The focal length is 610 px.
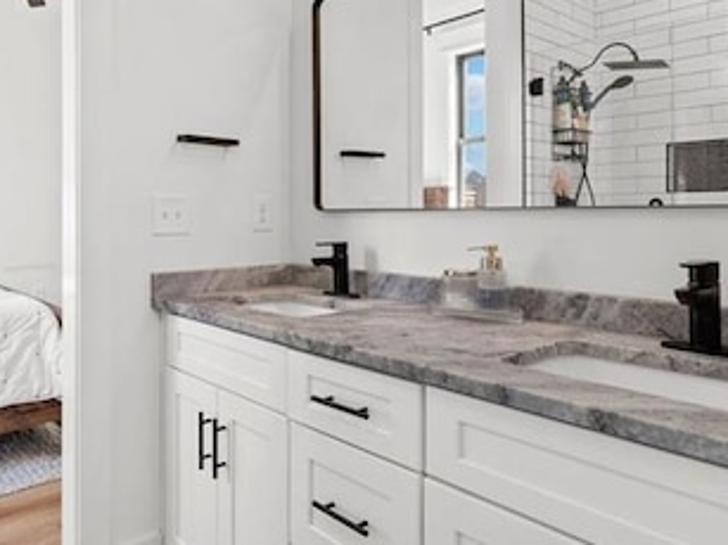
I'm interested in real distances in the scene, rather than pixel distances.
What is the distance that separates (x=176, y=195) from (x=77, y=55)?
0.50 meters

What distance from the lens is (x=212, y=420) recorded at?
167 centimetres

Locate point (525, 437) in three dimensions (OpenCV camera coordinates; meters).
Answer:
(0.24, 0.25, 0.99)

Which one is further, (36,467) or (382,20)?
(36,467)

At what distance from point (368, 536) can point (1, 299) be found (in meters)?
2.69

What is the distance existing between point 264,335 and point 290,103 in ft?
3.52

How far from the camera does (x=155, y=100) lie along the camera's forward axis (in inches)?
71.6

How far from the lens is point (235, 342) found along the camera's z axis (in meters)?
1.58

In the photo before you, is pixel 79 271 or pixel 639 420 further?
pixel 79 271

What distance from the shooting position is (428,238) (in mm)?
1893

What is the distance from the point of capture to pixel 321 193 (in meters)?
2.12

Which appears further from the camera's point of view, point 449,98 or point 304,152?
point 304,152

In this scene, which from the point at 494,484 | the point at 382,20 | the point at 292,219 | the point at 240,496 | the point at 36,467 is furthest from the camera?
the point at 36,467

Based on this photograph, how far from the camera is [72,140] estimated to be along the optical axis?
166cm

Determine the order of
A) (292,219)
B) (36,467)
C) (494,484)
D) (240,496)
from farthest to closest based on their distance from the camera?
1. (36,467)
2. (292,219)
3. (240,496)
4. (494,484)

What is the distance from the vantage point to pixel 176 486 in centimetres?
186

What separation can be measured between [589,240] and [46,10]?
16.8 ft

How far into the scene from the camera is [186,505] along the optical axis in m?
1.82

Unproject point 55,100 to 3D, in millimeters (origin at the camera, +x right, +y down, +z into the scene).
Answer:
(-2711, -1511, 5013)

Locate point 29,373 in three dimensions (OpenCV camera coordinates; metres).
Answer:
(-1.59, 0.47, 2.82)

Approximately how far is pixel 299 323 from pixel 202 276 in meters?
0.63

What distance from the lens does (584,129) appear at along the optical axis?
4.90ft

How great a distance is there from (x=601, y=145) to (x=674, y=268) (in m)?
0.32
